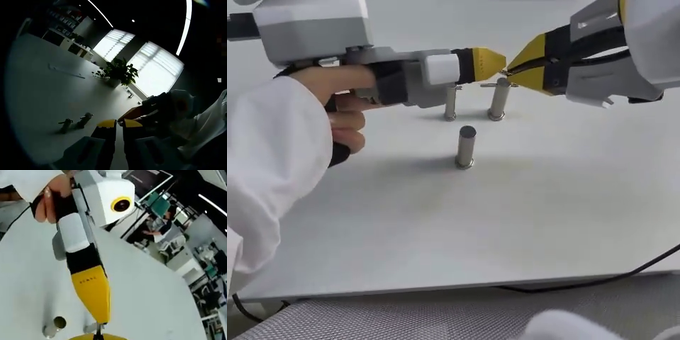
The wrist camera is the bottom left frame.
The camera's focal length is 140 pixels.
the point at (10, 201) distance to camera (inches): 23
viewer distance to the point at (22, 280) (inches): 9
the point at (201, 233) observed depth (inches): 174
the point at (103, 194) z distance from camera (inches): 6
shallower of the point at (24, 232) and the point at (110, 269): point at (24, 232)
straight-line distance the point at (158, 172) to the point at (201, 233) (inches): 194
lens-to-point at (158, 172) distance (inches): 25
